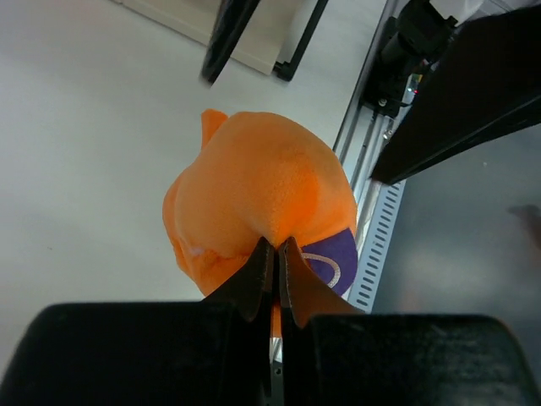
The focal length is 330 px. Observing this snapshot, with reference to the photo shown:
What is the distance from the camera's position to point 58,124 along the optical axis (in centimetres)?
40.6

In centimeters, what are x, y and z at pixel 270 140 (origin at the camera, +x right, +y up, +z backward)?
(-0.2, 2.7, -14.1)

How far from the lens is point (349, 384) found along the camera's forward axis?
2.9 centimetres

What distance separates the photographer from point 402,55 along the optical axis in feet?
1.657

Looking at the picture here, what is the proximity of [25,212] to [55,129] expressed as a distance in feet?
0.350

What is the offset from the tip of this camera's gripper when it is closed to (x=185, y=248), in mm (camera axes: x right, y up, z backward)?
(-46, -3, -16)

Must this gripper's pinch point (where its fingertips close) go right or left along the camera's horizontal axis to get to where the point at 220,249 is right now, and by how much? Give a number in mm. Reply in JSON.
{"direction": "left", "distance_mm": 25}

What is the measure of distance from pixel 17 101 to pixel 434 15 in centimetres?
54.2

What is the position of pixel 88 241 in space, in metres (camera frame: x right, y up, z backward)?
(-0.220, -0.045, -0.386)

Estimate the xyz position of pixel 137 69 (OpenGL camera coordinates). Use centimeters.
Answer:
(-18.9, 18.3, -44.9)

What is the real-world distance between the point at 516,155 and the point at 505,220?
5.45 inches

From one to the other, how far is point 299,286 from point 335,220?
6.5 centimetres

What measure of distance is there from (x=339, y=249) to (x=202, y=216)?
63mm

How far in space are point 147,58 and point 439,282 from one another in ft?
1.769

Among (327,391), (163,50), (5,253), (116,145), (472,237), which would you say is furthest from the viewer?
(472,237)

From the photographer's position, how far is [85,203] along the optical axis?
1.293 feet

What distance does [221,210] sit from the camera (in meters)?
0.138

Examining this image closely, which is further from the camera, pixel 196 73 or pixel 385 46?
pixel 385 46

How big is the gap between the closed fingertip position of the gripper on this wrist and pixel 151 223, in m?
0.302

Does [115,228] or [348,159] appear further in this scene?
[348,159]

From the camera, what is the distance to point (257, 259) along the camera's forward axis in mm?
113

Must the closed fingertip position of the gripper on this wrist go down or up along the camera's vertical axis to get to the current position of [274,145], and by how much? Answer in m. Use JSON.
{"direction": "up", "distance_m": 0.043}

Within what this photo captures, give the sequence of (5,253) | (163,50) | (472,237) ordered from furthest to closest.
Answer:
(472,237) > (163,50) > (5,253)

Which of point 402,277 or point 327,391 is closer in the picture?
point 327,391

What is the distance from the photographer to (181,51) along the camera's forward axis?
47.4 cm

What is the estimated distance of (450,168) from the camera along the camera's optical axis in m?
0.562

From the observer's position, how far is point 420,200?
528mm
